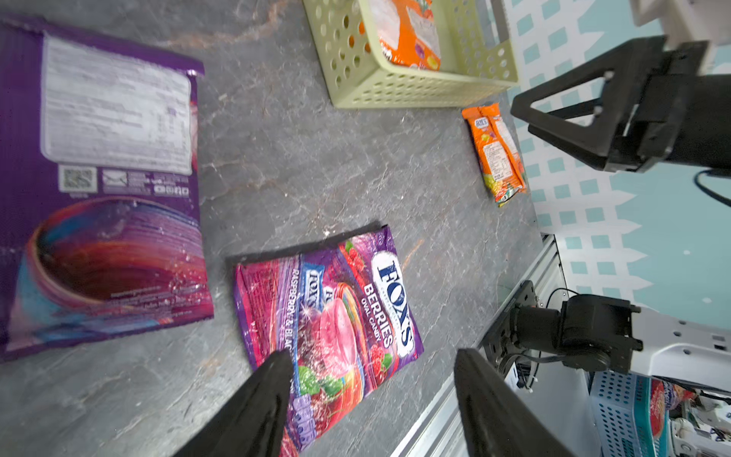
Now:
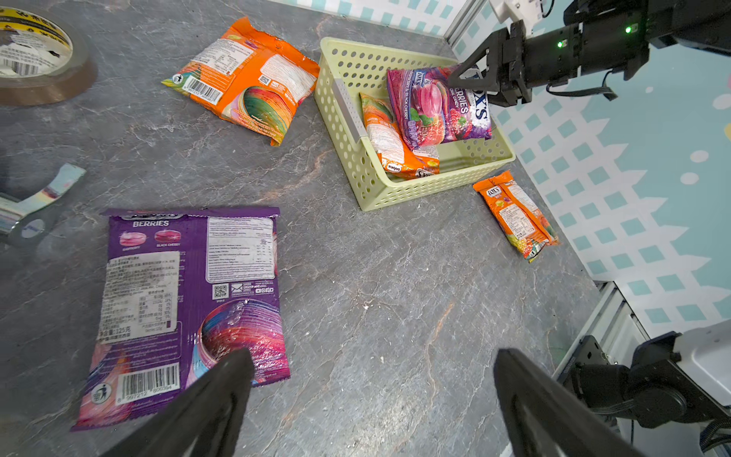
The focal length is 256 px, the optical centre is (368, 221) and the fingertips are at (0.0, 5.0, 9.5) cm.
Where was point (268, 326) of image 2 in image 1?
[177, 246]
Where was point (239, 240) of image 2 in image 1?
[119, 96]
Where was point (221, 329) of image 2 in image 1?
[83, 242]
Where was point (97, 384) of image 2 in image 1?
out of view
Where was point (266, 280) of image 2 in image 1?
[175, 175]
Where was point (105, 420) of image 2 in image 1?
out of view
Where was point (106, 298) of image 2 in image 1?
out of view
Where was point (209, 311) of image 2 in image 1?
[53, 210]
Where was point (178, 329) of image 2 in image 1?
out of view
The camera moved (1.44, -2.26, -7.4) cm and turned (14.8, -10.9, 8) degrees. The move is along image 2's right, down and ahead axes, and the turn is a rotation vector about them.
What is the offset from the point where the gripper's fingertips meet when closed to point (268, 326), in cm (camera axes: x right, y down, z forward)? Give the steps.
Match in image 1: (177, 246)
Lens distortion: small
Corrected for the turn = (177, 246) rotated by (-14.8, 10.9, -8) degrees = (243, 332)
Disparity in x = 243 − 268 = -25 px
Pixels from centre = 243 − 368 = -125 px
Depth = (focal length × move right − pixels from centre × move ahead) ÷ disparity = (256 × 1.44 − (-125) × (-7.4)) ÷ (-25) = (368.64 − 925) ÷ (-25) = -556.36 ÷ (-25) = 22.3 cm
Right of the camera ≈ -8.8 cm
Down from the camera ≈ 8.6 cm
Offset = (right, down, depth) − fingertips = (-8.8, 8.6, 22.3) − (0.0, 5.0, 9.5) = (-8.8, 3.6, 12.8) cm
Is that point where the fingertips would close? no
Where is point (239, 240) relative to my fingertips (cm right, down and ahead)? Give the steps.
Match in image 1: (119, 96)
Lens distortion: small
Corrected for the turn = (119, 96) rotated by (-14.8, 10.9, -8) degrees = (204, 206)
Disparity in x = 204 − 239 = -35 px
Pixels from centre = 204 − 368 = -164 px
Depth = (focal length × move right − pixels from centre × move ahead) ÷ disparity = (256 × 1.44 − (-164) × (-7.4)) ÷ (-35) = (368.64 − 1213.6) ÷ (-35) = -844.96 ÷ (-35) = 24.1 cm
Right of the camera = (x − centre x) × depth ÷ focal length = (239 − 368) × 24.1 ÷ 256 = -12.1 cm
Down from the camera = (y − centre y) × depth ÷ focal length = (240 − 221) × 24.1 ÷ 256 = 1.8 cm
Offset = (right, down, depth) − fingertips = (-12.1, 1.8, 24.1) − (0.0, 5.0, 9.5) = (-12.1, -3.2, 14.6) cm
Is that point where the fingertips would close? no
